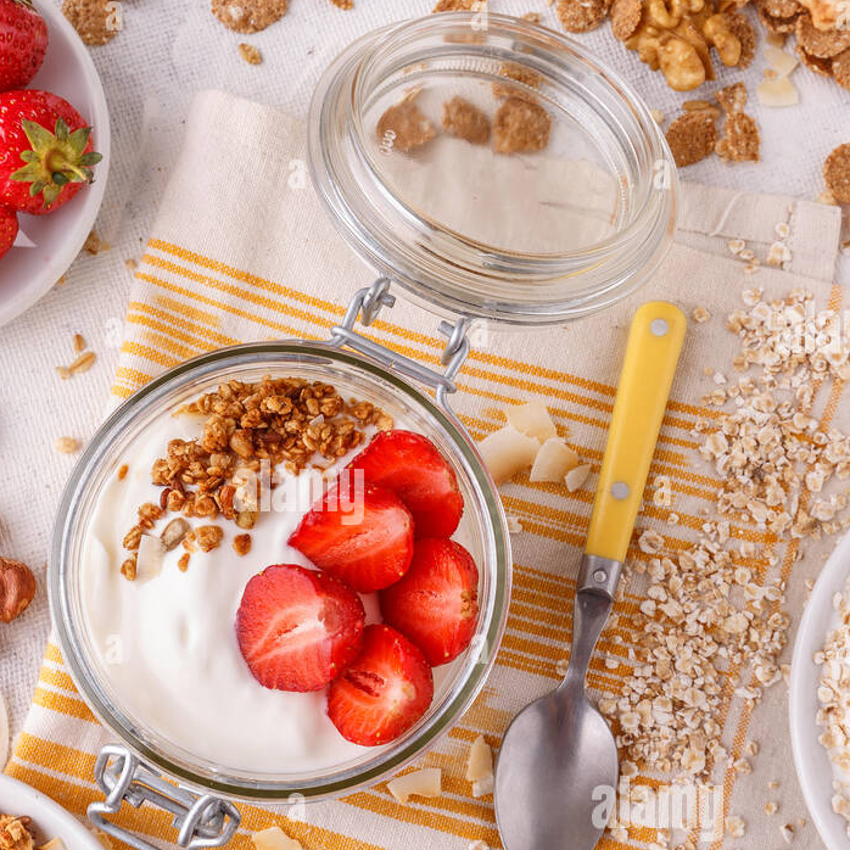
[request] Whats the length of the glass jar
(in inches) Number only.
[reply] 10
